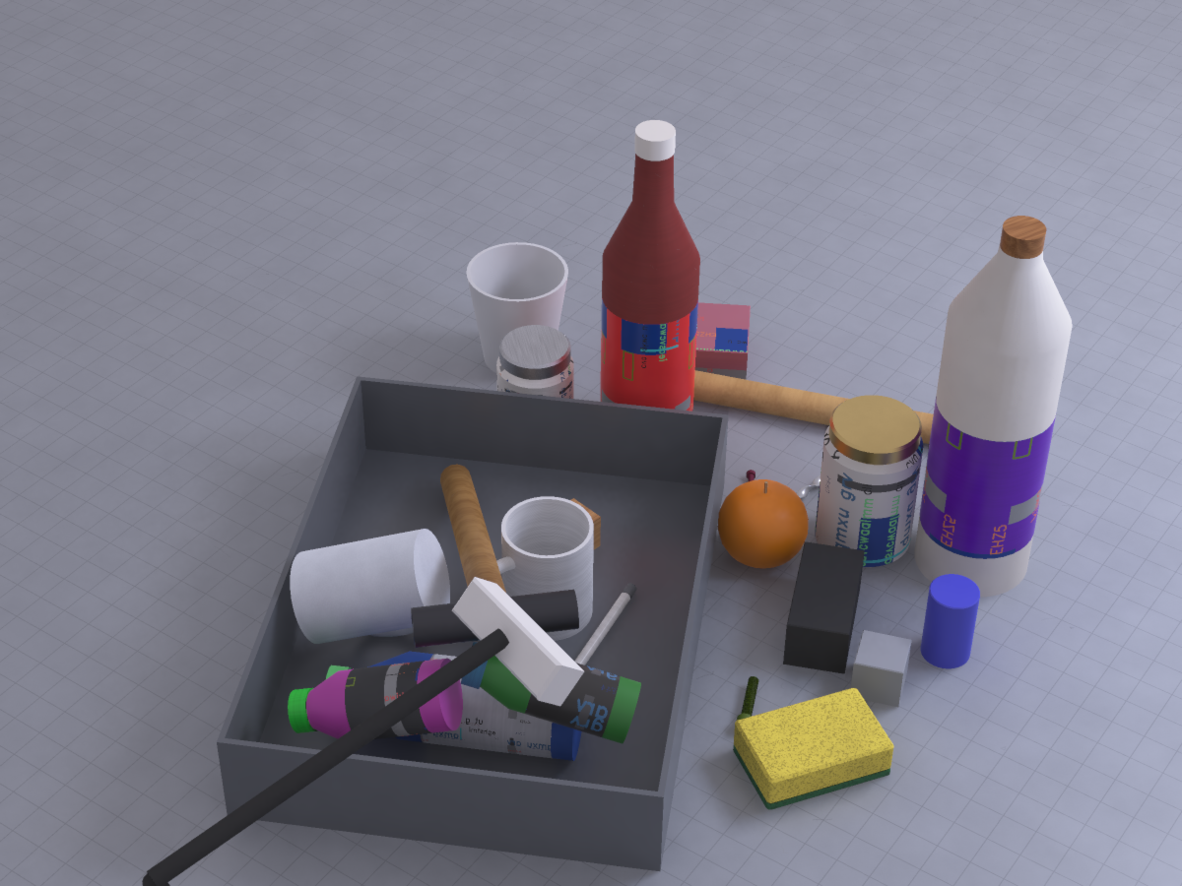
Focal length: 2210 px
Input: Camera distance of the block at (881, 667) in centimeters? Use a full sentence.
Output: The z-distance from the camera to the block at (881, 667) is 158cm.
Input: Camera distance of the spot at pixel (656, 547) in centimeters? Use a full sentence.
Output: The z-distance from the camera to the spot at pixel (656, 547) is 173cm.
Input: Camera distance of the spot at pixel (802, 709) in centimeters? Use a full sentence.
Output: The z-distance from the camera to the spot at pixel (802, 709) is 156cm.
Input: Camera distance of the spot at pixel (1072, 382) in centimeters? Use a full sentence.
Output: The z-distance from the camera to the spot at pixel (1072, 382) is 190cm.
